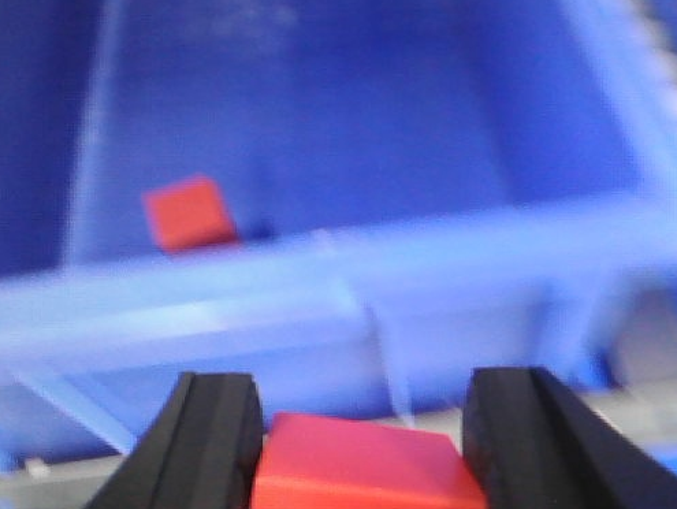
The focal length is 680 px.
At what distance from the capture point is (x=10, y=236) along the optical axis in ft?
1.37

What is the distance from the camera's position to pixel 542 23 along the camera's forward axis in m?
0.33

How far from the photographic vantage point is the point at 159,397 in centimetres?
29.5

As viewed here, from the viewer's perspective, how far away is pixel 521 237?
219 mm

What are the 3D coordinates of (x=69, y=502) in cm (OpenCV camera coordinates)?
(-14.5, 13.4, 37.7)

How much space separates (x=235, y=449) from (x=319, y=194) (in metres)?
0.35

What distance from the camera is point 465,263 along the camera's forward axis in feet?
0.71

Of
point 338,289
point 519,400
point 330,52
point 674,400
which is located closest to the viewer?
point 519,400

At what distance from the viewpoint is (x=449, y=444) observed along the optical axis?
11.3cm

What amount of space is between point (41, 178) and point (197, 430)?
16.10 inches

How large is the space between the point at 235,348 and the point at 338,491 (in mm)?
157

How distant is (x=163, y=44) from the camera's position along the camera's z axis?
0.54 m

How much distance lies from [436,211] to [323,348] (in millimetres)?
185

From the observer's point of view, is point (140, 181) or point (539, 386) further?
point (140, 181)

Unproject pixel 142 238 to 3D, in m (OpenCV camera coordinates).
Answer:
(-0.126, -0.010, 0.443)

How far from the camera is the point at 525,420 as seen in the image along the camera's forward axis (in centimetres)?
9.7

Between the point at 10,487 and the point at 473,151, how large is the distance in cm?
33.4

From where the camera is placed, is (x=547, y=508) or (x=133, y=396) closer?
(x=547, y=508)

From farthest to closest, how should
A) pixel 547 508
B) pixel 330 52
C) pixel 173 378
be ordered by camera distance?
pixel 330 52 → pixel 173 378 → pixel 547 508

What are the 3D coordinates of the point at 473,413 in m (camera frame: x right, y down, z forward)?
(0.021, 0.024, 0.103)

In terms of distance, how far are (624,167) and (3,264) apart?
0.35 meters

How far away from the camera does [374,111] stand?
47.6 cm
